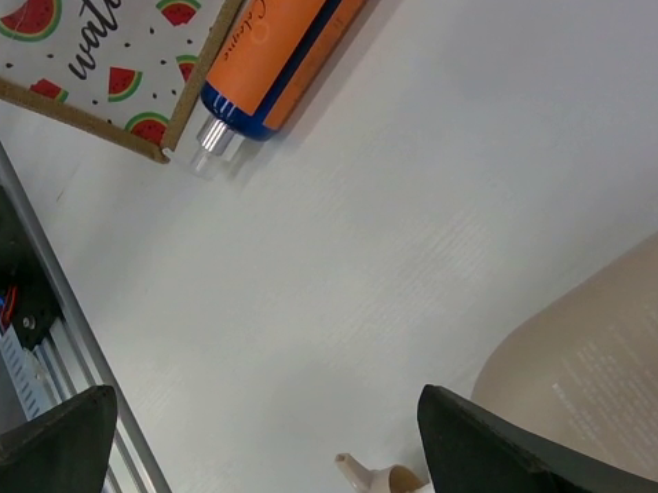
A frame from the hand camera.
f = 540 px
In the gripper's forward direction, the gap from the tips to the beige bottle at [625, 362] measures 3.4 centimeters.
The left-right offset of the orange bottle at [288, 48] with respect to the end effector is 1.3 centimeters to the right.
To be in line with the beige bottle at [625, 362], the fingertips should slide 13.1 centimeters to the right.
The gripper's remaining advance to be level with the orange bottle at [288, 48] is 24.8 centimeters.
